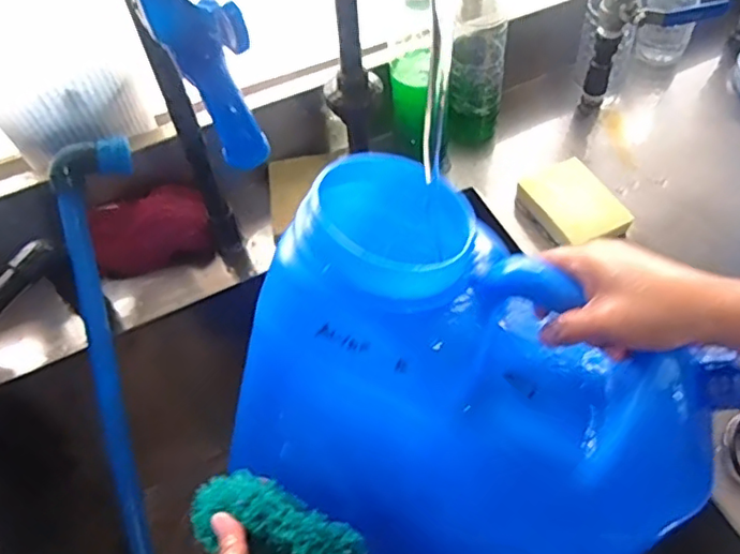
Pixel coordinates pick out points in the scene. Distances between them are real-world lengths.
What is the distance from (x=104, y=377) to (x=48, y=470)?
0.149m

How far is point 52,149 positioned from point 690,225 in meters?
0.624

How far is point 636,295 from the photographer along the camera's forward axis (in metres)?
0.361

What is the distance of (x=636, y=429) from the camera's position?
1.304 ft

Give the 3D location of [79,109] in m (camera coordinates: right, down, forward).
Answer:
(-0.252, -0.147, 0.574)

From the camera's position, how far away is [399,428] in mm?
424

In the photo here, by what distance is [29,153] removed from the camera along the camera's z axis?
617 mm

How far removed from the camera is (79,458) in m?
0.732

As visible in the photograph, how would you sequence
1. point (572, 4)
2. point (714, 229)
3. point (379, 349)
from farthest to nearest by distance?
point (572, 4), point (714, 229), point (379, 349)

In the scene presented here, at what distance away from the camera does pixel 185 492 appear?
3.139 feet

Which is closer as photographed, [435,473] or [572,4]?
[435,473]

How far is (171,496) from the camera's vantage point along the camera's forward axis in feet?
3.086

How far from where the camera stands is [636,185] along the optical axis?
683 millimetres

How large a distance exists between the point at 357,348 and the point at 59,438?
451 mm

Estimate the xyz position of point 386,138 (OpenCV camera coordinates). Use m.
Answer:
(0.018, -0.147, 0.677)

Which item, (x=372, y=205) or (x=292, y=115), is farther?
(x=292, y=115)

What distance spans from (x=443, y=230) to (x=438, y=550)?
236 millimetres

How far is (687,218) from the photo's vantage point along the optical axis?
0.645 metres

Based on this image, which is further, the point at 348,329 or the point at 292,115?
the point at 292,115

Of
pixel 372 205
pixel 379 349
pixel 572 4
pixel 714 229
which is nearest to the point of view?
pixel 379 349

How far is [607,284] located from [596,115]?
17.58 inches

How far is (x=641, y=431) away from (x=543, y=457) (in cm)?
6.4

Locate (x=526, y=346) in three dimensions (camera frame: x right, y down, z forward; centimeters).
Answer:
(11.1, 4.9, 44.9)
